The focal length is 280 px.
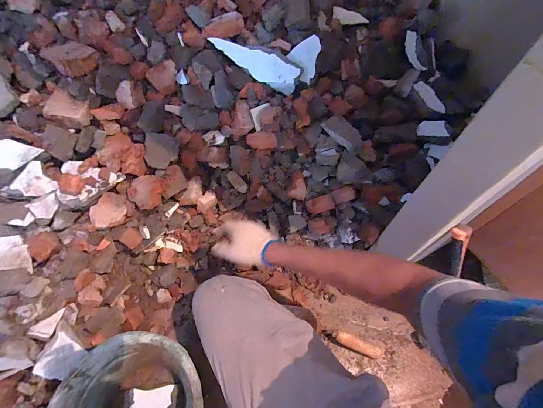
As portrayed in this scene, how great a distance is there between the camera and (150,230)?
0.742 meters

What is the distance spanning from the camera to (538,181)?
1.661ft

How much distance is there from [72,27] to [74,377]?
763 millimetres

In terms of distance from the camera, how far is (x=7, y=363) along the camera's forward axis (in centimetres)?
52.7

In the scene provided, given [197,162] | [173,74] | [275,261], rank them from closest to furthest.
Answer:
[275,261]
[173,74]
[197,162]

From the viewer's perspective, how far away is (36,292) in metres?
0.611

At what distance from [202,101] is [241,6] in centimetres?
30.7

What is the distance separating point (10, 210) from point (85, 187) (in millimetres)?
167

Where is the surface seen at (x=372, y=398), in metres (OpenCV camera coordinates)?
(0.155, 0.298, 0.424)

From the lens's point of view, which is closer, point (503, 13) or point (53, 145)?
point (53, 145)

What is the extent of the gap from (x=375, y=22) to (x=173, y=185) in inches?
31.40

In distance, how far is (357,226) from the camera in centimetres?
75.4

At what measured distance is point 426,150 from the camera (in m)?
0.784

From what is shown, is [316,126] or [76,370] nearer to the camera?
[76,370]

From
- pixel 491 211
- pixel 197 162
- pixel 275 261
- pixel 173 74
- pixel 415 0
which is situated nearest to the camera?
pixel 275 261

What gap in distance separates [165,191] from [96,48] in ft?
1.246

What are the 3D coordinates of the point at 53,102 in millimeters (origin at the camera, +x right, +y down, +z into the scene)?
(-519, -241, 682)

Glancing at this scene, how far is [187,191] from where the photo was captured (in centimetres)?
79.8

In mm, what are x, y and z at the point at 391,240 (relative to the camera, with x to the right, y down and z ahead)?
(304, 93, 710)

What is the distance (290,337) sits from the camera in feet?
1.549

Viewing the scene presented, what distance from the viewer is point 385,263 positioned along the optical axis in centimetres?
41.1

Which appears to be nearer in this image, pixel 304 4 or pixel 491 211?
pixel 491 211

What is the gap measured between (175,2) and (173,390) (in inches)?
38.33
